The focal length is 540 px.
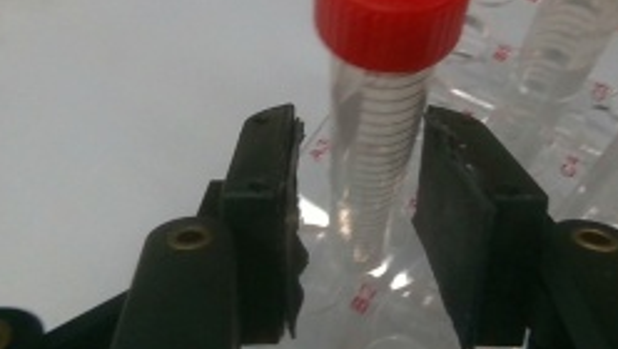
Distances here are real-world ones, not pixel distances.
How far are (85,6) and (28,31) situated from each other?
0.027m

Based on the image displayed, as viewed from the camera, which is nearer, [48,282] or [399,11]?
[399,11]

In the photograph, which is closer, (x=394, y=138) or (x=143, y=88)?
(x=394, y=138)

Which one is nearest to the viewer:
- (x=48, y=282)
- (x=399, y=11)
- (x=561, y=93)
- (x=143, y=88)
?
(x=399, y=11)

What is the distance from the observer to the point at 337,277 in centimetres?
17.3

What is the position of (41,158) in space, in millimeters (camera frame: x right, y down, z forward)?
(-101, -6, 203)

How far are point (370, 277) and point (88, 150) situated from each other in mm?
115

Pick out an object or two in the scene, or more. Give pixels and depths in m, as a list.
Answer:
- red-capped tube (385, 81): 0.074 m

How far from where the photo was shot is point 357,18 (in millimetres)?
65

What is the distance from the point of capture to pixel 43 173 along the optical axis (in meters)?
0.200

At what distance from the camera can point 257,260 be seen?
7.7 centimetres

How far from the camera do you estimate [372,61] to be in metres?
0.069

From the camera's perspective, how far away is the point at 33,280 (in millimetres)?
179

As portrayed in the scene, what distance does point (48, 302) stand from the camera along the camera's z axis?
17.6cm

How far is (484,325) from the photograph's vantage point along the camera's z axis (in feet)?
0.260

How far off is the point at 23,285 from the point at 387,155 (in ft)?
0.483

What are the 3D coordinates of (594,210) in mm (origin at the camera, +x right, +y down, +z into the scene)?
(55, 7, 105)

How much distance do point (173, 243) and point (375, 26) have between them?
0.123 feet
